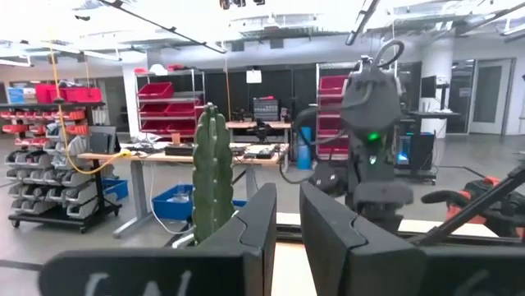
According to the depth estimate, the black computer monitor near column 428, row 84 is 362 cm from the camera.
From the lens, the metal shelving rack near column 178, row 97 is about 491 cm away.
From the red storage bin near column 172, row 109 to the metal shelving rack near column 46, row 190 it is 256 cm.
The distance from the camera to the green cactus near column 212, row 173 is 39 cm.
